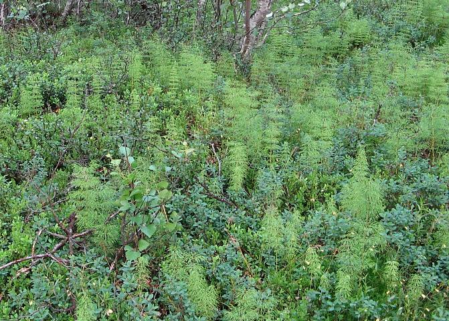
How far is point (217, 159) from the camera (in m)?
5.441
